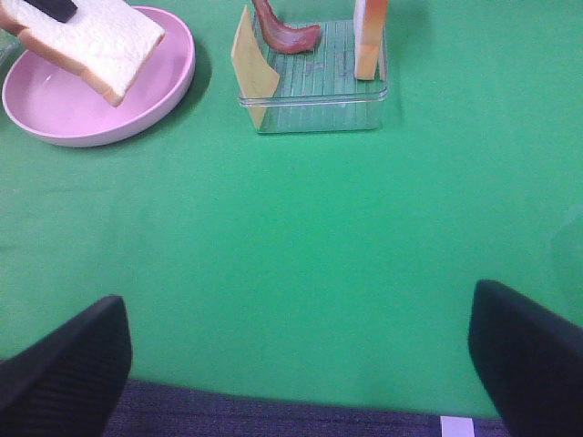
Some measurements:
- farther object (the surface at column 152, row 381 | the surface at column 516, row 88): the surface at column 516, row 88
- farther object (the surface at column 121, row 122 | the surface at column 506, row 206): the surface at column 121, row 122
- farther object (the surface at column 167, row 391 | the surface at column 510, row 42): the surface at column 510, row 42
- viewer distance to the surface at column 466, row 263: 347 millimeters
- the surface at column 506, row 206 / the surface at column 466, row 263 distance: 64 millimeters
